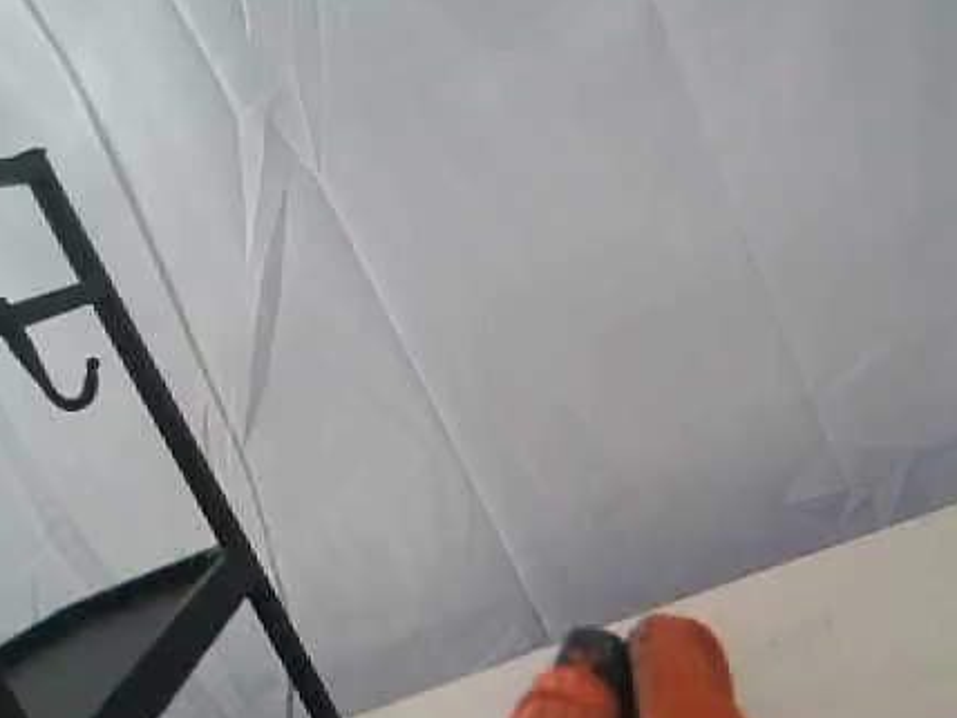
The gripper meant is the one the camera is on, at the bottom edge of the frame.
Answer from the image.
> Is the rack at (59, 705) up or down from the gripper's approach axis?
down
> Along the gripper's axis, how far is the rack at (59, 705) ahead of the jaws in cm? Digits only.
25.1
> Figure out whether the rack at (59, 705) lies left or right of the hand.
left
